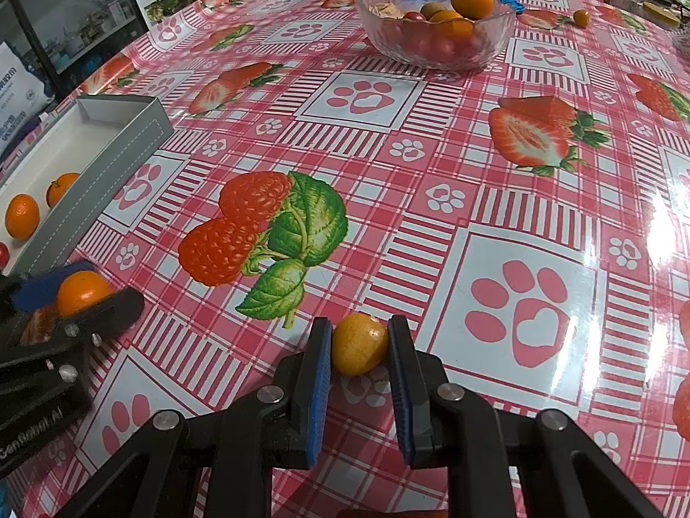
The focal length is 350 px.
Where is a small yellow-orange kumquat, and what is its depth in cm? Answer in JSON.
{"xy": [359, 344], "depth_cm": 10.6}
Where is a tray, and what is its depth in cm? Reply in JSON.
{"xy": [102, 173], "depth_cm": 19.2}
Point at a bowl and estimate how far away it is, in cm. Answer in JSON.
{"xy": [436, 27], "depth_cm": 18.4}
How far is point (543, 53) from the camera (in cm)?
24.1
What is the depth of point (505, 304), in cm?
12.7
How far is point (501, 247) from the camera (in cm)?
14.1
